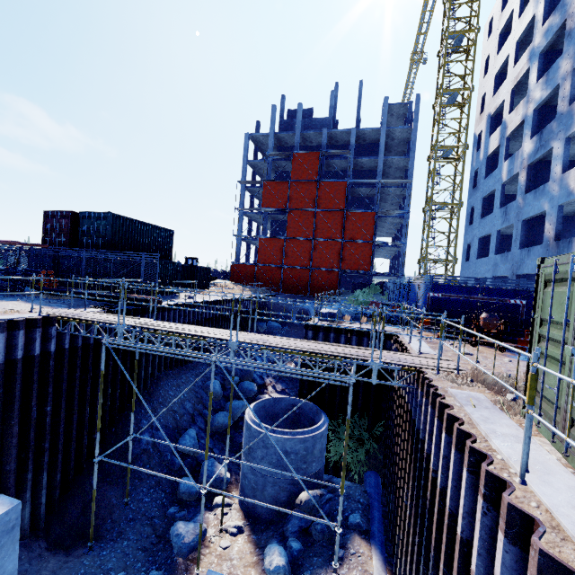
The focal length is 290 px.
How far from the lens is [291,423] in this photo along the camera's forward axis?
1338 cm

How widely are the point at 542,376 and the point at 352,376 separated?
405cm

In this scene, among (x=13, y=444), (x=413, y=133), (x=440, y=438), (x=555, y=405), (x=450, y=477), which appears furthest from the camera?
(x=413, y=133)

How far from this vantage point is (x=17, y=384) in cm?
908

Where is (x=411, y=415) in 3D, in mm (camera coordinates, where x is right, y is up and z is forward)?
(3250, -3368, 7562)

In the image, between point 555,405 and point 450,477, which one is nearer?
point 555,405

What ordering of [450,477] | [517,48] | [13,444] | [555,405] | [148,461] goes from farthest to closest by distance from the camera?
[517,48], [148,461], [13,444], [450,477], [555,405]

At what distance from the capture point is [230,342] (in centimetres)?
838

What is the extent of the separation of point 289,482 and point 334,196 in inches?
1375

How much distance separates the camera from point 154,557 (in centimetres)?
944

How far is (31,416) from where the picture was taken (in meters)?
9.58

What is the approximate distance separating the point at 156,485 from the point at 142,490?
0.55m

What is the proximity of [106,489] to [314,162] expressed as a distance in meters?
39.2

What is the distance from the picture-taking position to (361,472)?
11875 mm

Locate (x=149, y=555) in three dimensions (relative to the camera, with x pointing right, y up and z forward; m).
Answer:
(-4.56, -8.86, 9.50)

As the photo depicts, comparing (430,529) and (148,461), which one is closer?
(430,529)

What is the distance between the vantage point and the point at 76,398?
1109cm

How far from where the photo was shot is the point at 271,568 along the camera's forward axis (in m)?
7.69

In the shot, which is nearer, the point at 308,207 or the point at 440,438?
the point at 440,438

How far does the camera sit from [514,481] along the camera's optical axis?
3.10m

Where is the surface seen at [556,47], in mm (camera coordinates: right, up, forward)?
(19391, 17320, 20719)

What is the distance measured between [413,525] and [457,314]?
31.4ft

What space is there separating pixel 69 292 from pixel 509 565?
17752mm
